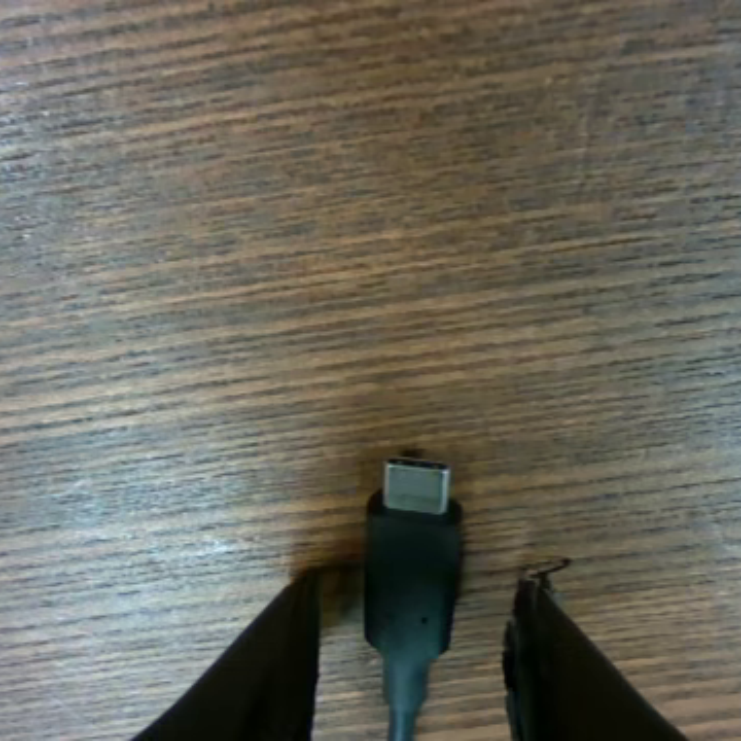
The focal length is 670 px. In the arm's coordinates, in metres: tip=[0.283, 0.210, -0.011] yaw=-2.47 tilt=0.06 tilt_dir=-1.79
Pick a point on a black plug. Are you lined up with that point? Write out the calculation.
Black plug: at (414, 538)
Where the gripper would land: (413, 614)
Error right in the image ≈ 0.000 m
Error up in the image ≈ 0.016 m
Image right, in the arm's axes = (cos(yaw), sin(yaw)) = (cos(-2.47), sin(-2.47)) = (-0.783, -0.622)
Image up, in the arm's axes = (-sin(yaw), cos(yaw)) = (0.622, -0.783)
Move = error right · image right + error up · image up = 0.000 · (-0.783, -0.622) + 0.016 · (0.622, -0.783) = (0.010, -0.013) m
New position = tip + move = (0.283, 0.210) + (0.010, -0.013) = (0.293, 0.197) m
Distance to move = √(0.010² + (-0.013)²) = 0.016 m
Lined up (within 0.02 m)? 0.016 < 0.02, so yes
